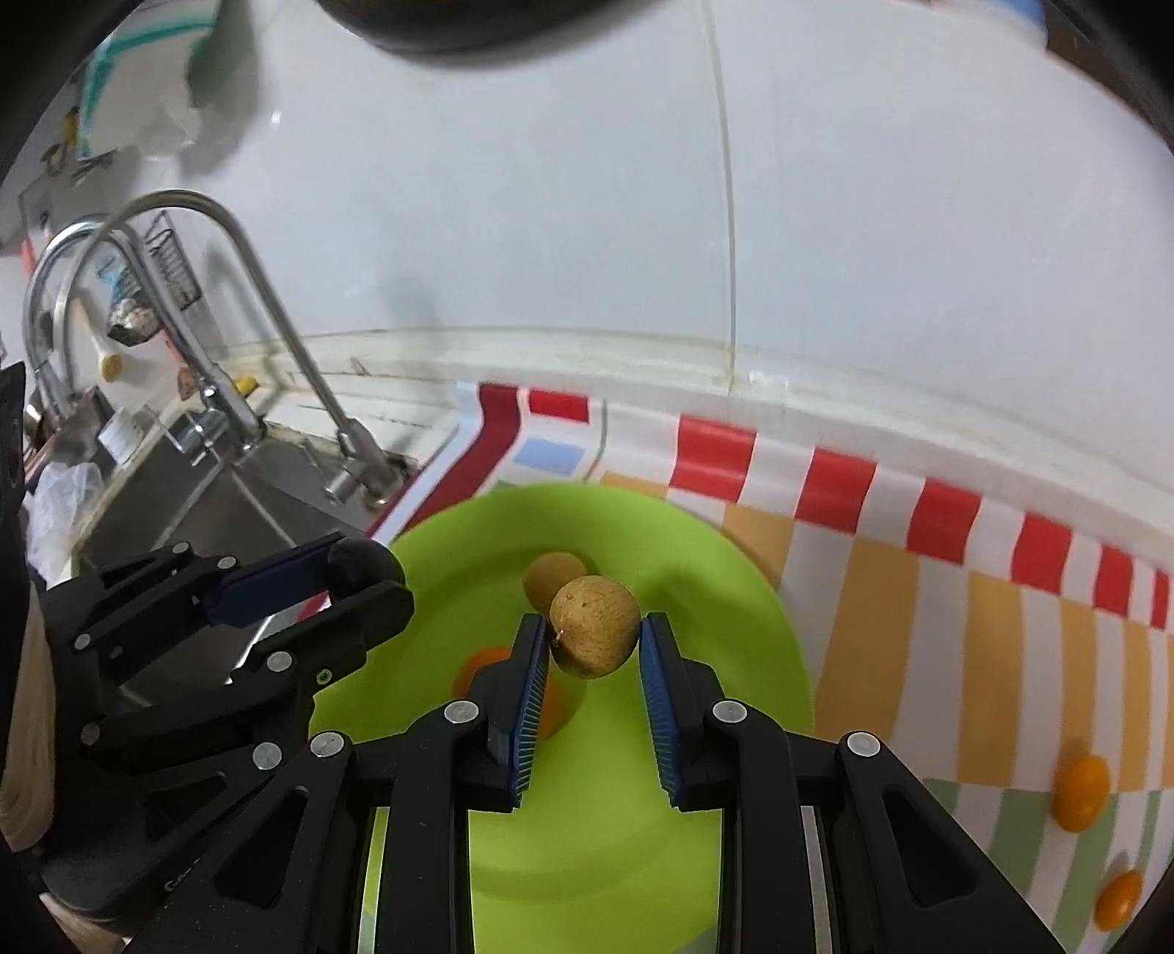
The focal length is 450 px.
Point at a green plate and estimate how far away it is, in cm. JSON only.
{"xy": [593, 866], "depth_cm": 12.2}
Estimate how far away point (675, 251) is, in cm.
18.3
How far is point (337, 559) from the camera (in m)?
0.129
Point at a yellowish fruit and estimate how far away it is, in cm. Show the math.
Position in the image: (593, 610)
Endpoints: (594, 576), (594, 677)
Size in pixels = 677 − 576 = 101 px
True size ≈ 2.7 cm
Depth = focal length × true size / size in pixels = 450 × 2.7 / 101 = 12.0 cm
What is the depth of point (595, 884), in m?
0.115
